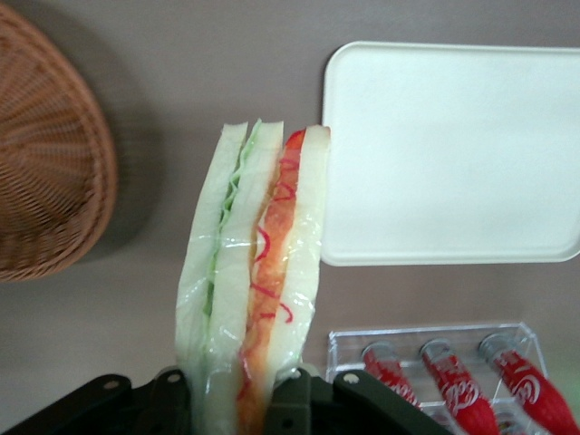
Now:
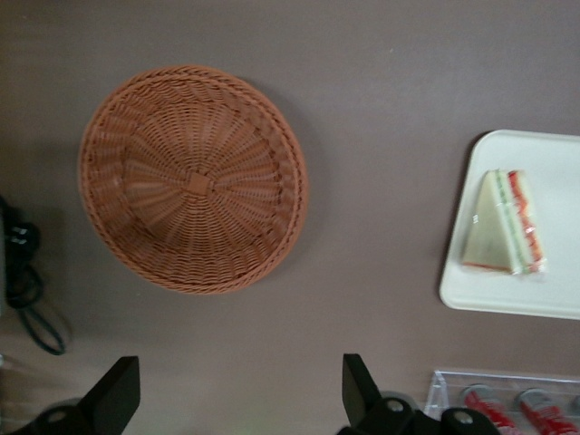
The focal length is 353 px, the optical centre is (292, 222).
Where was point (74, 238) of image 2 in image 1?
out of view
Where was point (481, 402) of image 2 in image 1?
[377, 362]
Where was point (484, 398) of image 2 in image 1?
[381, 356]
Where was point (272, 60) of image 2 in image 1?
out of view
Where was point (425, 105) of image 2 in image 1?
[258, 15]
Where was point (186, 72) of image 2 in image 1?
out of view
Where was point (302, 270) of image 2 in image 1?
[152, 238]
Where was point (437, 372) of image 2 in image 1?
[331, 334]
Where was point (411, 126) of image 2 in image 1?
[246, 45]
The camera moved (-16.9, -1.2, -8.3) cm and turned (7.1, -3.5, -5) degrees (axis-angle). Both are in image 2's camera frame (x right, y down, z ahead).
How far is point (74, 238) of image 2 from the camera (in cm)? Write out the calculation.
Match in image 1: out of view, so can't triangulate
Depth ~ 52.8 cm
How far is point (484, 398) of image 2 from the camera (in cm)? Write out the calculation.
Match in image 1: (381, 356)
Lens distortion: small
Corrected for the turn = (381, 356) rotated by (-7.1, 3.5, 5) degrees = (395, 421)
Disparity in x = 395 - 484 = -89 px
Pixels from centre = 395 - 292 = 103 px
Depth = (focal length * move right - pixels from centre * move ahead) / disparity = (353 * (-16.9) - 103 * (-8.3)) / (-89) = (-5965.7 - (-854.9)) / (-89) = -5110.8 / (-89) = 57.4 cm
